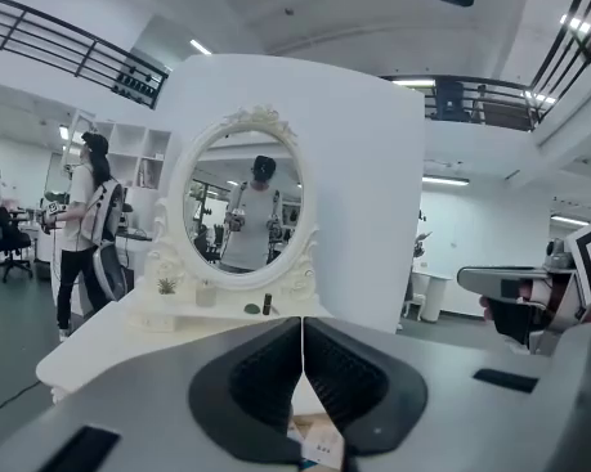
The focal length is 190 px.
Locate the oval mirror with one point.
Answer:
(243, 201)

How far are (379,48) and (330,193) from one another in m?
4.977

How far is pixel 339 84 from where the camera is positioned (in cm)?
108.6

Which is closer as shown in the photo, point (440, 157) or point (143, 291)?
point (143, 291)

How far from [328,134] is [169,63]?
4.861 meters

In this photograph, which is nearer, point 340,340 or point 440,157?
point 340,340

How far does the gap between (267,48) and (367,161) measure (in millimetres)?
5957

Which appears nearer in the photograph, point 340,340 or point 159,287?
point 340,340

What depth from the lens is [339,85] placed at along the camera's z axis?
1.084 metres

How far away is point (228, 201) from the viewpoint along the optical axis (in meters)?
0.722

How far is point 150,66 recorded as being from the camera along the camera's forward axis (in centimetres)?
248.0

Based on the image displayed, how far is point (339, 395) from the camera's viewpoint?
7.9 cm

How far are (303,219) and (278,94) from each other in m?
1.165

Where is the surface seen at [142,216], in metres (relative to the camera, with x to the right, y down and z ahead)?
(-1.723, -0.190, 1.877)

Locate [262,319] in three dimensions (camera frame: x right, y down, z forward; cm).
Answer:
(-11.3, 28.2, 62.9)

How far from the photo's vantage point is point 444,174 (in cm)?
303.4

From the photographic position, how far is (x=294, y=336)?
0.100m

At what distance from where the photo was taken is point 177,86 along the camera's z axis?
2.075m
